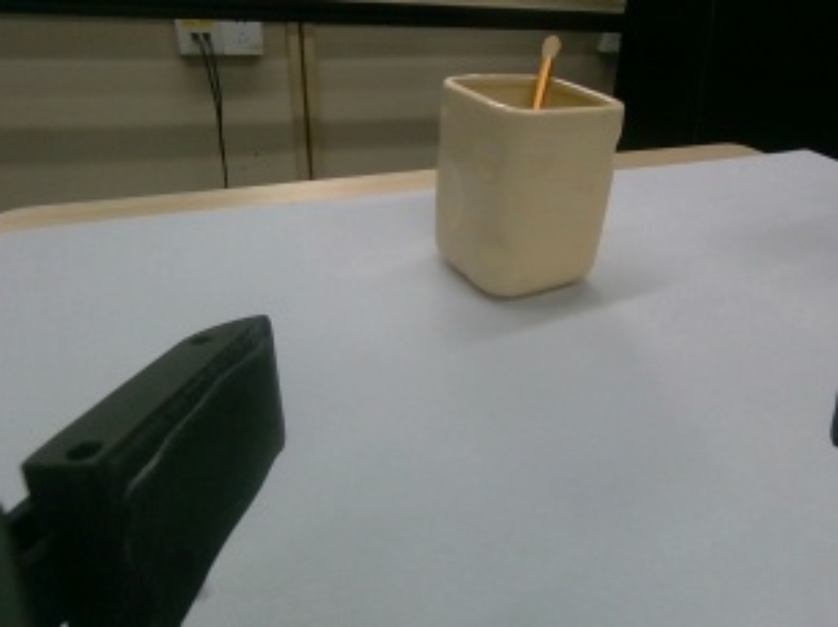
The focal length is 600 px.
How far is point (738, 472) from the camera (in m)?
0.244
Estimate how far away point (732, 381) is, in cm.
29.8
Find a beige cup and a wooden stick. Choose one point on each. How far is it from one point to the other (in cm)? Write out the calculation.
Beige cup: pixel (527, 187), depth ≈ 30.4 cm
Wooden stick: pixel (546, 67), depth ≈ 36.0 cm
Offset across the image ≈ 8.5 cm
Depth offset = 36.0 - 30.4 = 5.6 cm
Straight-line distance = √(offset across the image² + depth offset²) = √(8.5² + 5.6²) = 10.2 cm
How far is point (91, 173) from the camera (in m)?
1.244
